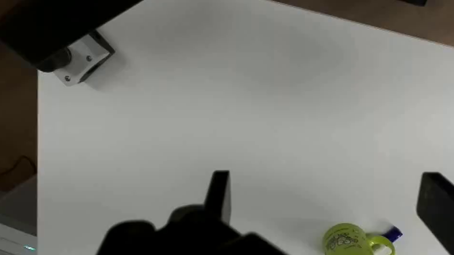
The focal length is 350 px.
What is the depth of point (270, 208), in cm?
66.1
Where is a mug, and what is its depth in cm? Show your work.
Position in the image: (347, 242)
Endpoints: (322, 240), (391, 242)
Size in the image = √((391 - 322)² + (242 - 240)²) = 69 px
Real size ≈ 12.3 cm
Depth = focal length · real size / size in the image = 350 · 12.3 / 69 = 62.4 cm
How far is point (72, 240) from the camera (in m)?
0.713
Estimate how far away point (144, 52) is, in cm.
56.9
